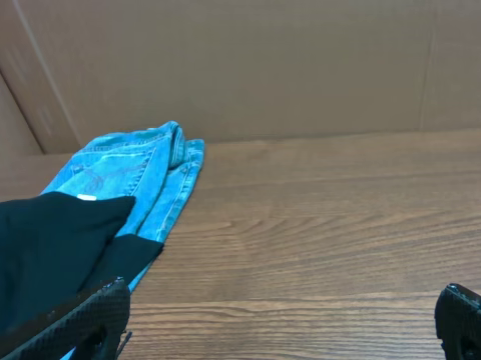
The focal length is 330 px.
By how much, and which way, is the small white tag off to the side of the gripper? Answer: Left by 260 millimeters.
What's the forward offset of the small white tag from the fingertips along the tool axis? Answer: 304 millimeters.
